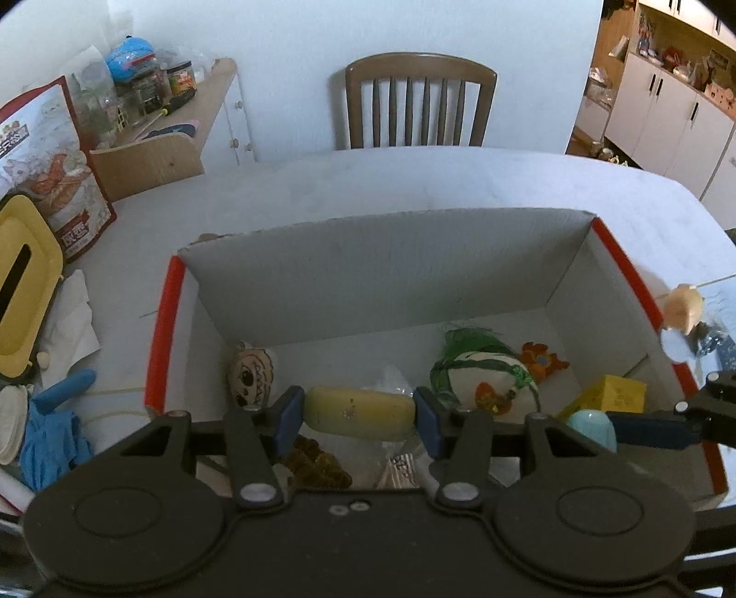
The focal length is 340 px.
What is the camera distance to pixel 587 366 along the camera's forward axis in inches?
8.72

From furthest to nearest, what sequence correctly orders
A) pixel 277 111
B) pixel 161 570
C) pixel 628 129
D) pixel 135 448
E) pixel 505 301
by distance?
pixel 628 129, pixel 277 111, pixel 505 301, pixel 135 448, pixel 161 570

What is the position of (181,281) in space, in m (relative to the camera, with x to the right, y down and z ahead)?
(-0.098, -0.018, 0.168)

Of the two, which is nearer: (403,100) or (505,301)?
(505,301)

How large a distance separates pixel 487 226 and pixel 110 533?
218 mm

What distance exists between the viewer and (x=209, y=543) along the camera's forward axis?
43mm

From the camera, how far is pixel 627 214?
0.376m

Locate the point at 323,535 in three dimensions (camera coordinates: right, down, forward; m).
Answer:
(-0.006, 0.037, 0.049)

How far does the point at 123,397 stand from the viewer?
9.05 inches

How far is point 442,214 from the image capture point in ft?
0.613

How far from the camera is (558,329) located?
10.19 inches

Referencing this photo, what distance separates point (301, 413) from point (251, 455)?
66 mm

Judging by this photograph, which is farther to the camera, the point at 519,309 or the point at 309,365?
the point at 519,309

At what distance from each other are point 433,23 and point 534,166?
71.8 centimetres

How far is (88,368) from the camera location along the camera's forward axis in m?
0.242

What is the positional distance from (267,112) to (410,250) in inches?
37.69

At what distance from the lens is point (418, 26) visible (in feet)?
2.424
